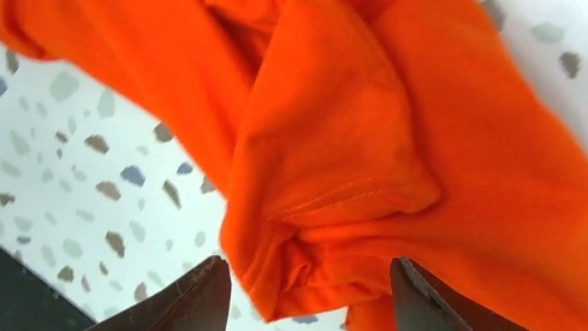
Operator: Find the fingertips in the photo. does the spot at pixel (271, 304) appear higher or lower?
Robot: Lower.
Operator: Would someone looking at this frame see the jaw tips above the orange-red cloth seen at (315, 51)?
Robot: No.
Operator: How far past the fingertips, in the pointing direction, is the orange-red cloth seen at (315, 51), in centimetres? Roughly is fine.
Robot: Approximately 6 centimetres.
